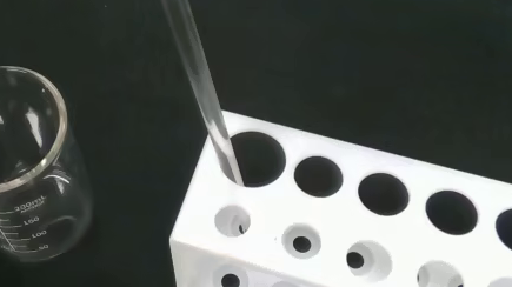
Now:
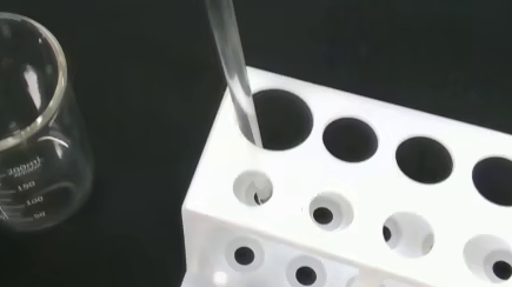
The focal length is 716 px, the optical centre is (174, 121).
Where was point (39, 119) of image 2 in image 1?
[43, 161]
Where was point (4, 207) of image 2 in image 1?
[11, 240]
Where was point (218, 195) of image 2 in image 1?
[201, 228]
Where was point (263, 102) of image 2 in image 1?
[241, 143]
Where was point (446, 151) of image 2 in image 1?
[403, 185]
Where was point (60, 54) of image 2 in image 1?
[61, 101]
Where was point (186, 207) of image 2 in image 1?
[173, 239]
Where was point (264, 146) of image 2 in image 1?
[243, 182]
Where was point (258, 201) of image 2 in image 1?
[242, 232]
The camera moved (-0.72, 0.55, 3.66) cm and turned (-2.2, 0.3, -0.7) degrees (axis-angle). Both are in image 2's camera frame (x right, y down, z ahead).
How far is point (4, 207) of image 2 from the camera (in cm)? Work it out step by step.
In image 1: (11, 240)
Lens distortion: small
Corrected for the turn = (11, 240) rotated by (2.2, -0.3, 0.7) degrees = (7, 210)
Shift in x = 7 − 4 = 3 px, too small to triangulate
Depth by eye ≈ 33.3 cm
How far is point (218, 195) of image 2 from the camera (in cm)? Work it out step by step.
In image 1: (201, 228)
Lens distortion: small
Corrected for the turn = (201, 228) rotated by (2.2, -0.3, 0.7) degrees = (196, 200)
Shift in x = 196 − 218 = -22 px
Pixels from centre = 196 − 174 = 22 px
Depth = (focal length × move right − pixels from centre × move ahead) / shift = (716 × (-0.72) − 22 × 3.66) / (-22) = (-515.52 − 80.52) / (-22) = -596.04 / (-22) = 27.1 cm
